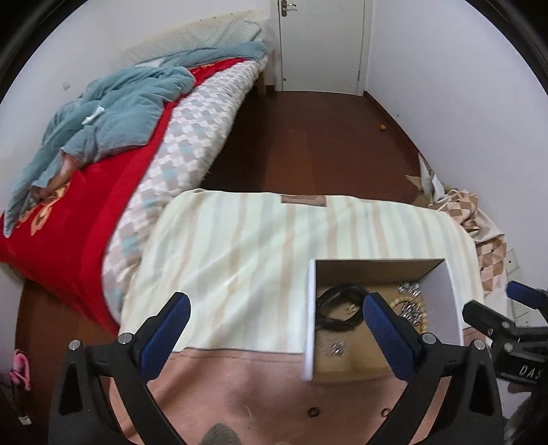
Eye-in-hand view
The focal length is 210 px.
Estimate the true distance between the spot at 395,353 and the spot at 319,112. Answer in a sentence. A string stretched from the spot at 395,353 to the spot at 319,112 would measure 1763 mm.
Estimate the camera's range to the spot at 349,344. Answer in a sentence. In camera coordinates, the spot at 349,344 has a depth of 214 mm.
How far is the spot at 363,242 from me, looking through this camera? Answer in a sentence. The estimated depth of the spot at 363,242 from the camera is 290 mm.
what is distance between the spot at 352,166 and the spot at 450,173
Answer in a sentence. Measured point to point, the spot at 352,166 and the spot at 450,173 are 570 mm apart.
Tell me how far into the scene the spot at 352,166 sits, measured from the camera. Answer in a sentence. Relative to the camera, the spot at 352,166 sits at a depth of 1064 mm.
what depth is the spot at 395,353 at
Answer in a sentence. From the lens, the spot at 395,353 is about 67 mm away.
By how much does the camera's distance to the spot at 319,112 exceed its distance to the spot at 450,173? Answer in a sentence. The additional distance from the camera to the spot at 319,112, beyond the spot at 450,173, is 692 mm.
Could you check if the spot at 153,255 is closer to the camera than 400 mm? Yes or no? yes
